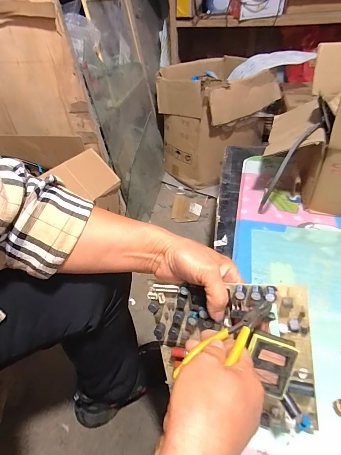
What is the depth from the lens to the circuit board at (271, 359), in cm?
33.0
